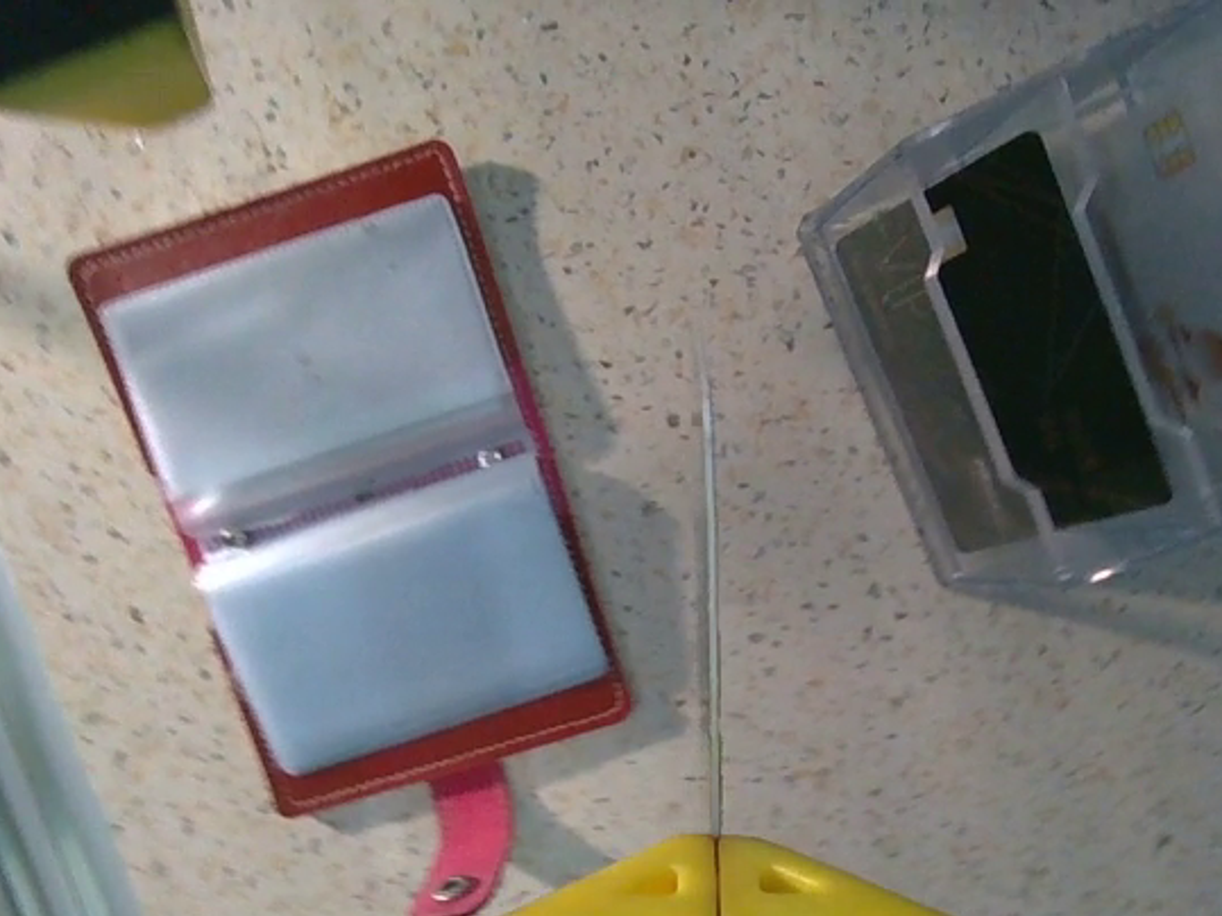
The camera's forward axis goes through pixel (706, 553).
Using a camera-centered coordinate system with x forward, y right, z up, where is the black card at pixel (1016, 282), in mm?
(196, 69, 60)
